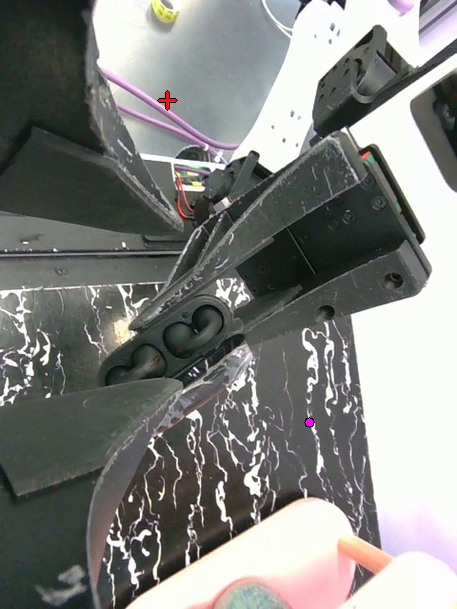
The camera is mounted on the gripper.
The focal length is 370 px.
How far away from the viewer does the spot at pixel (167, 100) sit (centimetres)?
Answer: about 51.7 centimeters
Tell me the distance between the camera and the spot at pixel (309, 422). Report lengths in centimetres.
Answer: about 58.1 centimeters
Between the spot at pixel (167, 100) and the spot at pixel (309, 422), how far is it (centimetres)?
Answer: about 51.9 centimeters
